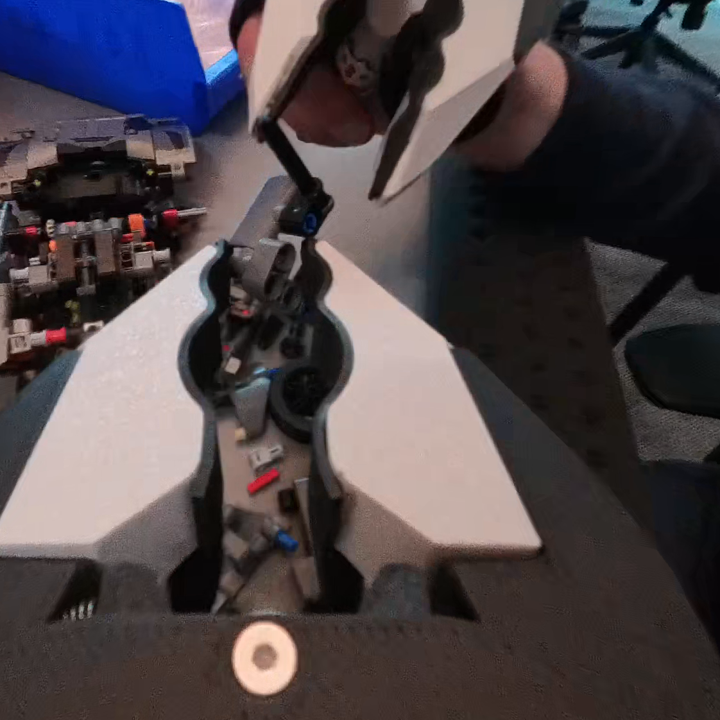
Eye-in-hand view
> How far is the grey sub-assembly @ (269, 237) from where the picture was taken?
12.9 cm
> Tell me the distance between the camera and the half-built car @ (66, 250).
20.8 cm
> How much further from the camera does pixel (666, 455) appear to be than pixel (106, 95)?
85.0 cm
> What's the camera depth reading for pixel (707, 244)?
35.0 cm
